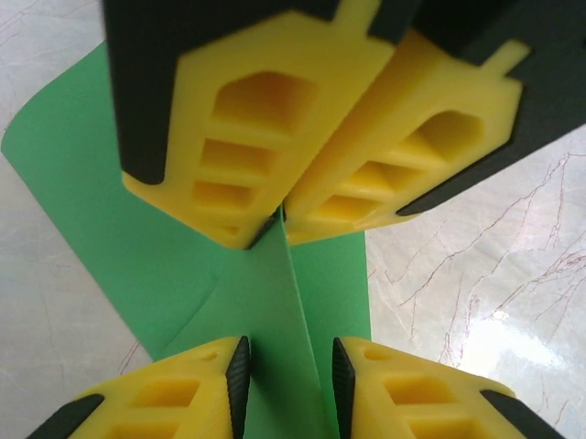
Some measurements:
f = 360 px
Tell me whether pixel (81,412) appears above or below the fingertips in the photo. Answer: Below.
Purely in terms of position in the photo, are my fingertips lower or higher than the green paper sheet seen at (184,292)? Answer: Lower.
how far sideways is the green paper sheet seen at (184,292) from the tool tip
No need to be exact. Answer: Left by 4 centimetres.
